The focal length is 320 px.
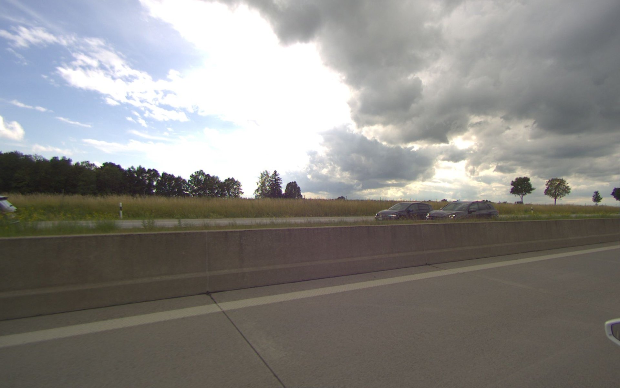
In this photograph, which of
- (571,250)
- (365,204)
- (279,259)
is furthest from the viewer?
(365,204)

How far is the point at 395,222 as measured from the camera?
7180 mm

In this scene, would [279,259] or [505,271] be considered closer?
[279,259]

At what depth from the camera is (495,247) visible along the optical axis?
29.5 ft

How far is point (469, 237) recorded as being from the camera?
27.6ft

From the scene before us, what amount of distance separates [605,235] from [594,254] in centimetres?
600

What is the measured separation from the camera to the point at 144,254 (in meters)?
4.55

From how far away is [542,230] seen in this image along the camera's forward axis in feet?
34.4

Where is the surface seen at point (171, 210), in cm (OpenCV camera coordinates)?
(-1109, 106, 2504)

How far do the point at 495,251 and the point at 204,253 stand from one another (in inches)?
313

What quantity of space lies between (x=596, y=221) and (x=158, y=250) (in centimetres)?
1598

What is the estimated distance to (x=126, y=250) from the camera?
174 inches

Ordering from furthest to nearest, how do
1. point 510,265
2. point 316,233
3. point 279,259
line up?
1. point 510,265
2. point 316,233
3. point 279,259

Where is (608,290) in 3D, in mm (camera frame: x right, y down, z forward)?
(4955, 1512, 5328)

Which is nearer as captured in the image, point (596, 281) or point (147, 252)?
point (147, 252)

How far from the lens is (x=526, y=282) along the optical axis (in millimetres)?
5725

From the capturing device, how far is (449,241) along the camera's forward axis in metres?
8.03

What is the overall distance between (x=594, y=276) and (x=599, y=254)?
140 inches

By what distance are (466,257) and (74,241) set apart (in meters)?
8.00

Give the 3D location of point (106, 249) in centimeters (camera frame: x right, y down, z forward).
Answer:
(-279, 69, 429)

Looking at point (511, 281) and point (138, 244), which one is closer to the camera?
point (138, 244)

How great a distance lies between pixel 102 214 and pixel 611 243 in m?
15.4

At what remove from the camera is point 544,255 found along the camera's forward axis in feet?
28.4
